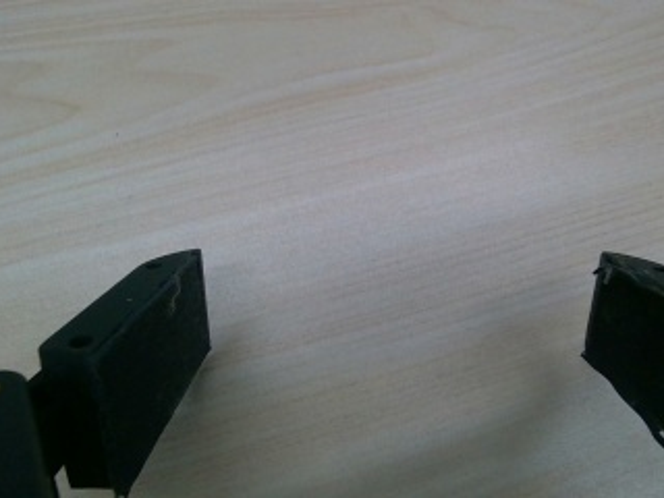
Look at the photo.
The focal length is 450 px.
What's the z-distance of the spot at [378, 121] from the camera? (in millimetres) 137 millimetres
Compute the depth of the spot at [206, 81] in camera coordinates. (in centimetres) 14.7 centimetres
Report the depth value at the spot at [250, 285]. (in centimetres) 11.8 centimetres
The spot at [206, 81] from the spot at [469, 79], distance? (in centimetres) 8.5 centimetres
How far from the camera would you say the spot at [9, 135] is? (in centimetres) 13.9 centimetres
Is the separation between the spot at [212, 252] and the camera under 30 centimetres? Yes
